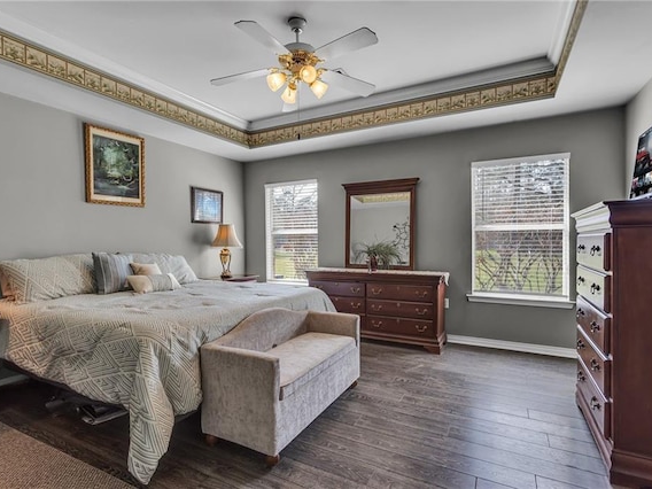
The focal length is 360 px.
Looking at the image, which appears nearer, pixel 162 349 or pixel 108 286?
pixel 162 349

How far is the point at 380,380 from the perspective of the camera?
316cm

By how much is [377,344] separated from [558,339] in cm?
189

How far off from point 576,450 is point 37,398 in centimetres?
380

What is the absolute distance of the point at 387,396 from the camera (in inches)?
112

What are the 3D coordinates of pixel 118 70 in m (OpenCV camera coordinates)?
(-1.92, -1.61, 3.24)

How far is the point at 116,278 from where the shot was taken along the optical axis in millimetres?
3286

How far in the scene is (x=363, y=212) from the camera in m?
4.87

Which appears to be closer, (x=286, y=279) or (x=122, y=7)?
(x=122, y=7)

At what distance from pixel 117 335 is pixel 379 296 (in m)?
2.89

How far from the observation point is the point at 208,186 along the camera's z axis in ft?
16.8

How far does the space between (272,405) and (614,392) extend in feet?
5.78

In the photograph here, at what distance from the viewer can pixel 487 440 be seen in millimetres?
2247

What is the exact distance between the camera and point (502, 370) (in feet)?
11.3

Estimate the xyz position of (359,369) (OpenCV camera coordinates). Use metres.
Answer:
(0.30, 1.14, 3.27)

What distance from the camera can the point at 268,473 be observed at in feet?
6.25

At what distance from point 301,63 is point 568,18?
1.86 meters

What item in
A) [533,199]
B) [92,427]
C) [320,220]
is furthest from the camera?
[320,220]

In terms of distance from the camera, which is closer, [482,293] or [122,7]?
[122,7]

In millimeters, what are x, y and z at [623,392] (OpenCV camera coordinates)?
(1498, 744, 1860)

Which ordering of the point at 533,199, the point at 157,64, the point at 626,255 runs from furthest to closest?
the point at 533,199 > the point at 157,64 > the point at 626,255

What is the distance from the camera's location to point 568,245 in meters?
3.81

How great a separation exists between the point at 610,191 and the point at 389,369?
2817mm
